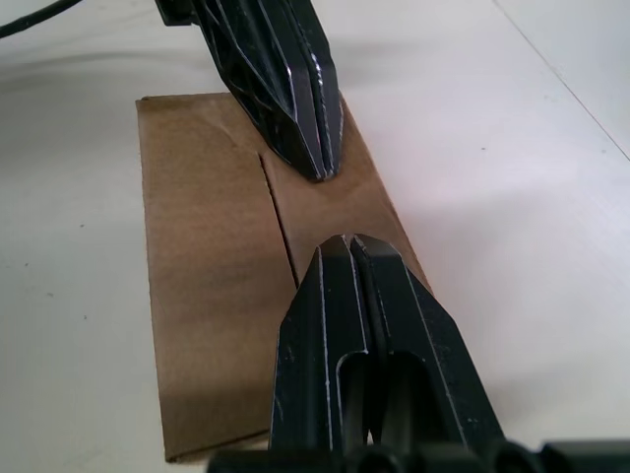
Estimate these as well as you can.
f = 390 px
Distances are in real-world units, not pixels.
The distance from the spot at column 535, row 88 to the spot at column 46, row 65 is 10.6 inches.
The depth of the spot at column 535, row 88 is 9.1 inches.
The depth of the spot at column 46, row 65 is 7.3 inches.
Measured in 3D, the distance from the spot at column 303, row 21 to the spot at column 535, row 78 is 7.6 inches.
